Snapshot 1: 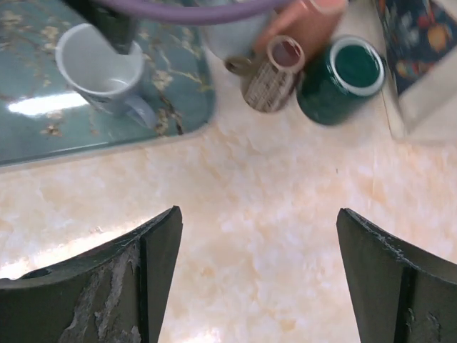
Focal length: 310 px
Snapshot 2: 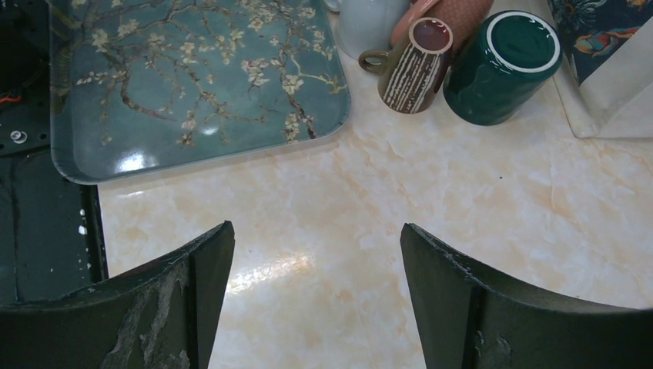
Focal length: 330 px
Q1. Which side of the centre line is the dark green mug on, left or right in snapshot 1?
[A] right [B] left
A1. A

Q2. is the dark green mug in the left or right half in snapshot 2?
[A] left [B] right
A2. B

